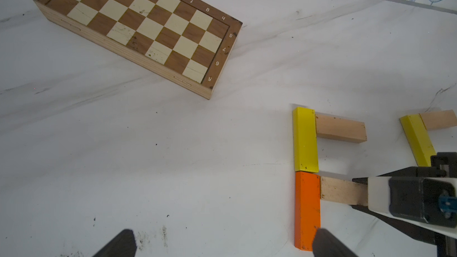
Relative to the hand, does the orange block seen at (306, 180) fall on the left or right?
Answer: right
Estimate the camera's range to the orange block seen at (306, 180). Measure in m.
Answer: 0.250
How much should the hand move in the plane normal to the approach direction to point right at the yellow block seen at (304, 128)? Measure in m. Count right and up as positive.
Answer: 0.115, -0.026
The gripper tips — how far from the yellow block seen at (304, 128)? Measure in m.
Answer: 0.218
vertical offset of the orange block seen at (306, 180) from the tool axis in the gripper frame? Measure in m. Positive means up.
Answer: -0.075
